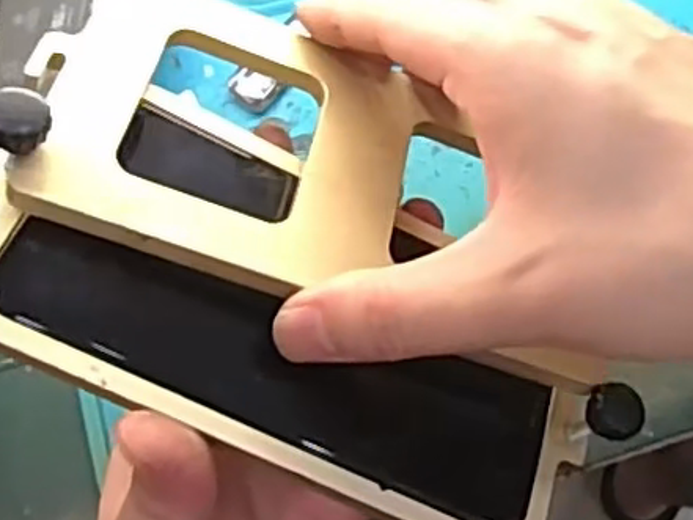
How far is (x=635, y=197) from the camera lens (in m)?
0.184

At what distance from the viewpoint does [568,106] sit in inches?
7.47

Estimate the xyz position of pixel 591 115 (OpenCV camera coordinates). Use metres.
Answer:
(0.050, -0.029, 0.188)

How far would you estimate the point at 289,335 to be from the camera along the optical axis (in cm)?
22.6

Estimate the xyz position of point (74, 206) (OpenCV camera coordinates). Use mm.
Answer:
(-61, -13, 221)

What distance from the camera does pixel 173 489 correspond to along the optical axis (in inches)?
8.50

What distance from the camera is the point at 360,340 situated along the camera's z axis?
21.6 centimetres

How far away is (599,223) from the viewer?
0.187 meters

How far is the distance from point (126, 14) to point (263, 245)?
7.3 cm

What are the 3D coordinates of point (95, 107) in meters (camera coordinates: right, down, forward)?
(-0.061, -0.038, 0.236)

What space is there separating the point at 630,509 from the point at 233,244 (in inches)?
33.52

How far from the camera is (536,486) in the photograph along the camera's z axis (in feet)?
0.809

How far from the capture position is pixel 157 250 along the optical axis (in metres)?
0.226

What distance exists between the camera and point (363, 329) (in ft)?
0.705
